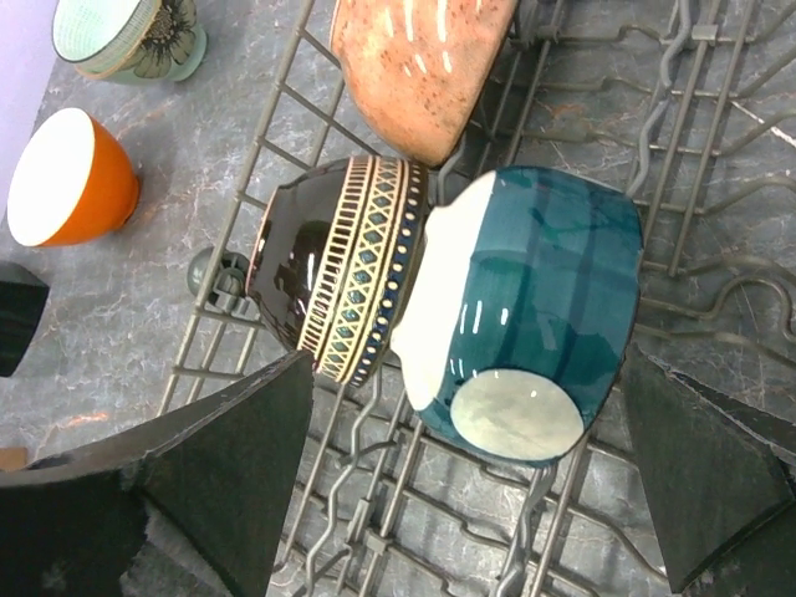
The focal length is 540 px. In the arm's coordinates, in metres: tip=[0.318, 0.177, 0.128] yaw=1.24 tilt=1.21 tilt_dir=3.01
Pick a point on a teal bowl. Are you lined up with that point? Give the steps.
Teal bowl: at (509, 336)
Spot straight below the gripper: (481, 365)
Error right in the image ≈ 0.009 m
Error up in the image ≈ 0.008 m
Image right, in the arm's axes = (cos(yaw), sin(yaw)) = (cos(1.24), sin(1.24)) = (0.325, 0.946)
Image up, in the arm's axes = (-sin(yaw), cos(yaw)) = (-0.946, 0.325)
Move = error right * image right + error up * image up = 0.009 * (0.325, 0.946) + 0.008 * (-0.946, 0.325) = (-0.005, 0.011) m
New position = tip + move = (0.318, 0.177) + (-0.005, 0.011) = (0.313, 0.188) m
Distance to move = sqrt((-0.005)^2 + 0.011^2) = 0.012 m
Lined up (within 0.02 m)? 0.012 < 0.02, so yes
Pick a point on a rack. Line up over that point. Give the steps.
Rack: at (772, 270)
Spot straight below the gripper: (481, 365)
Error right in the image ≈ 0.085 m
Error up in the image ≈ 0.049 m
Image right, in the arm's axes = (cos(yaw), sin(yaw)) = (cos(1.24), sin(1.24)) = (0.325, 0.946)
Image up, in the arm's axes = (-sin(yaw), cos(yaw)) = (-0.946, 0.325)
Move = error right * image right + error up * image up = 0.085 * (0.325, 0.946) + 0.049 * (-0.946, 0.325) = (-0.019, 0.096) m
New position = tip + move = (0.318, 0.177) + (-0.019, 0.096) = (0.299, 0.273) m
Distance to move = sqrt((-0.019)^2 + 0.096^2) = 0.098 m
Lined up before moving (within 0.02 m)? 0.098 >= 0.02, so no
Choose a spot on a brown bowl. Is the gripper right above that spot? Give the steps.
Brown bowl: at (414, 46)
Spot straight below the gripper: (481, 365)
Error right in the image ≈ -0.029 m
Error up in the image ≈ 0.124 m
Image right, in the arm's axes = (cos(yaw), sin(yaw)) = (cos(1.24), sin(1.24)) = (0.325, 0.946)
Image up, in the arm's axes = (-sin(yaw), cos(yaw)) = (-0.946, 0.325)
Move = error right * image right + error up * image up = -0.029 * (0.325, 0.946) + 0.124 * (-0.946, 0.325) = (-0.127, 0.013) m
New position = tip + move = (0.318, 0.177) + (-0.127, 0.013) = (0.191, 0.190) m
Distance to move = sqrt((-0.127)^2 + 0.013^2) = 0.128 m
Lined up (within 0.02 m)? 0.128 >= 0.02, so no
